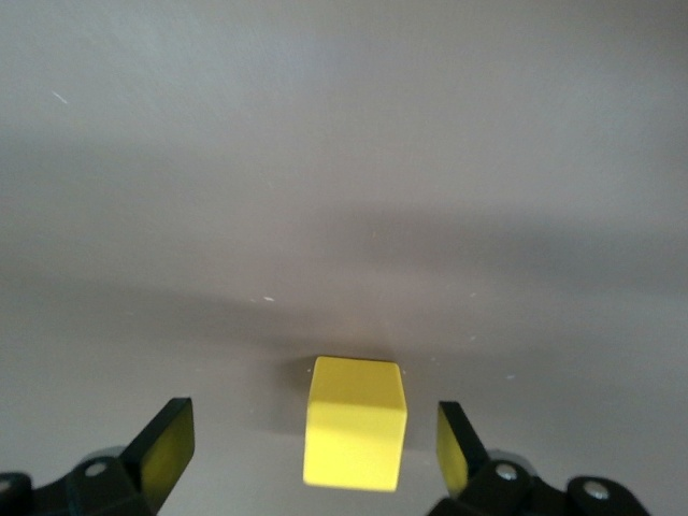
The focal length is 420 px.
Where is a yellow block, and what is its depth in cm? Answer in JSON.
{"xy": [356, 421], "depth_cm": 20.2}
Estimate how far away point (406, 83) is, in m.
0.207
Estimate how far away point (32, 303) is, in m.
0.244
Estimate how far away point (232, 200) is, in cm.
22.5
